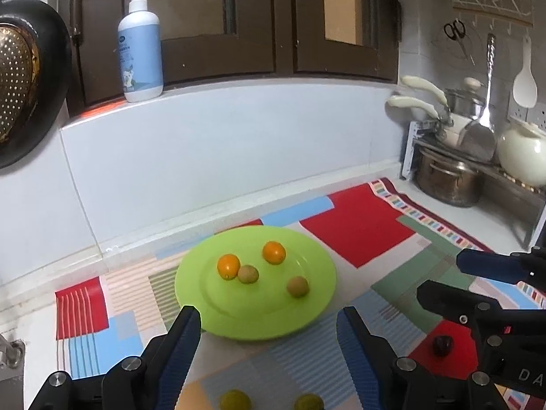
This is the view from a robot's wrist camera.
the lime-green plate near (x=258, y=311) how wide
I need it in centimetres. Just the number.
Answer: 21.4
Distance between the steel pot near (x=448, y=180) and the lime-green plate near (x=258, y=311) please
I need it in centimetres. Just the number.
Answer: 52.4
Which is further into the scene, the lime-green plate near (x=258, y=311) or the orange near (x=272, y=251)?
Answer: orange
